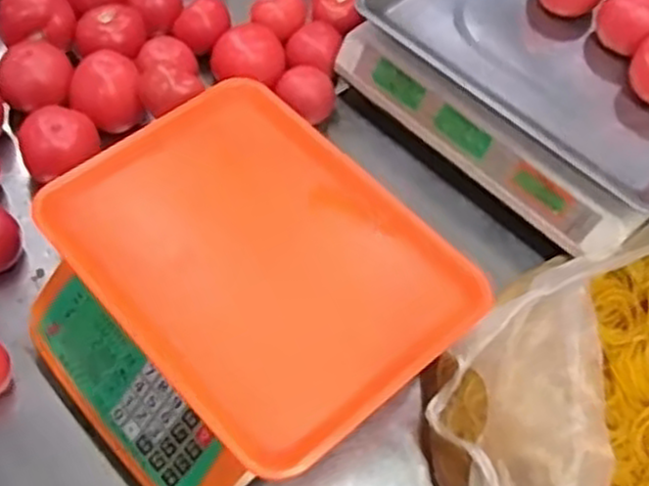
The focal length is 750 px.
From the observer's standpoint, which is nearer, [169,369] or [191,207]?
[169,369]

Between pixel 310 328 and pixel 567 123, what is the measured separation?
1.038ft

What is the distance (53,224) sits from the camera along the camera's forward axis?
557 mm

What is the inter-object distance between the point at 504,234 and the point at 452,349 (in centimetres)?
18.7

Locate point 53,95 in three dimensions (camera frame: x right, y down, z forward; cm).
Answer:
(-27.8, -15.0, 74.8)

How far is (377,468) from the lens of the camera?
0.605 m

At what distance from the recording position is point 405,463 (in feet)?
1.999

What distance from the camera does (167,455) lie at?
1.776ft

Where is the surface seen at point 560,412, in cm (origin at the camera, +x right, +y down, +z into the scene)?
(17.2, 12.7, 57.0)

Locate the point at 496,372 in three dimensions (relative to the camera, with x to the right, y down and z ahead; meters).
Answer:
(0.132, 0.103, 0.598)

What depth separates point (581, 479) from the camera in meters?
0.543

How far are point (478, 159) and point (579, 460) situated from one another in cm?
29.4

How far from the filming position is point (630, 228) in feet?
2.207

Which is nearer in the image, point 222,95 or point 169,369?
point 169,369

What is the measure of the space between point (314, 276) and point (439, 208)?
21.3cm

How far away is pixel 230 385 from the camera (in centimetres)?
52.6

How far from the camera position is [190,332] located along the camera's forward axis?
54.9 centimetres

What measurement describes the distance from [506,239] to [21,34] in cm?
53.2

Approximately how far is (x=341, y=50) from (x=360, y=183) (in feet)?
0.693

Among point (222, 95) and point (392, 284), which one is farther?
point (222, 95)

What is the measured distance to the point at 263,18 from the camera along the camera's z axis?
0.794m
